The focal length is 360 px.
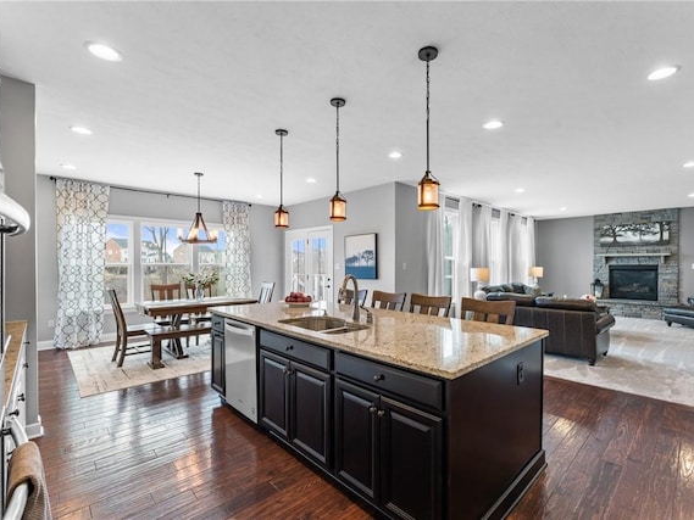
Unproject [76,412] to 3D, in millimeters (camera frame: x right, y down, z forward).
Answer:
(-2418, 1367, 3328)

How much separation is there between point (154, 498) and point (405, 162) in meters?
4.25

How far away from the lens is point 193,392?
12.3 feet

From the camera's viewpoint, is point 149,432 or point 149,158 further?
point 149,158

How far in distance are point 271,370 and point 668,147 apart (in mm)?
4942

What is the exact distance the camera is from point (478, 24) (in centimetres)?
202

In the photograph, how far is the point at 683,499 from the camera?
195 centimetres

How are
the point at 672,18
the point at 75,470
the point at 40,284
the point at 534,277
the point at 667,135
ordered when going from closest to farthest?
1. the point at 672,18
2. the point at 75,470
3. the point at 667,135
4. the point at 40,284
5. the point at 534,277

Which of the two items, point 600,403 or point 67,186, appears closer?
point 600,403

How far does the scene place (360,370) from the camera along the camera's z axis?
6.27ft

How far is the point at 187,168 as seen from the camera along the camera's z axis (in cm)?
513

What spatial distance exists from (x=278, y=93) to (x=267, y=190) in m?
3.83

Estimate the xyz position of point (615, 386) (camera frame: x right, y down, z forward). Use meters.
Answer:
(2.89, 1.36, 3.71)

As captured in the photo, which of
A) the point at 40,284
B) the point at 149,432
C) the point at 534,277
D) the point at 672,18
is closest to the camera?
the point at 672,18

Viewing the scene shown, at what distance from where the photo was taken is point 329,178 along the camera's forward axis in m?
5.66

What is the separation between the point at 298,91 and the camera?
2858 millimetres

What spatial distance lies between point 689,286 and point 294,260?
30.2ft

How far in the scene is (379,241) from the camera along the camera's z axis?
240 inches

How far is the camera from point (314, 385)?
2225 millimetres

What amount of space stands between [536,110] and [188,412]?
162 inches

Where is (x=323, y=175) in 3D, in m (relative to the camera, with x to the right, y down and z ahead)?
(-0.34, -1.30, 5.53)

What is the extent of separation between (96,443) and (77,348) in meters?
3.64

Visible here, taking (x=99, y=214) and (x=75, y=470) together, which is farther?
(x=99, y=214)
